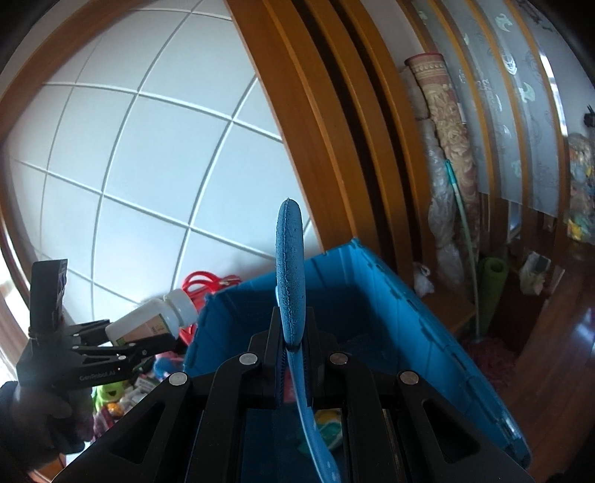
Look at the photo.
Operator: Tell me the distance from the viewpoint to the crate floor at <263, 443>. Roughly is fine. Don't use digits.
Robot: forty centimetres
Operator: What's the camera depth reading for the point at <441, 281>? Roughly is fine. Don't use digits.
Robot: ninety-seven centimetres
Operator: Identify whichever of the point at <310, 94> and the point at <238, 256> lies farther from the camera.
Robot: the point at <238, 256>
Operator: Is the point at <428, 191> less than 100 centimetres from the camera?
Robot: yep
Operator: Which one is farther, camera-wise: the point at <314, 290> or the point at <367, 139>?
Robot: the point at <367, 139>
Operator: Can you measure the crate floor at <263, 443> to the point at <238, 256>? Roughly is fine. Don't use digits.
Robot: sixty-seven centimetres
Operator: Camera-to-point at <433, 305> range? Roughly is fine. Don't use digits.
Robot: eighty-nine centimetres
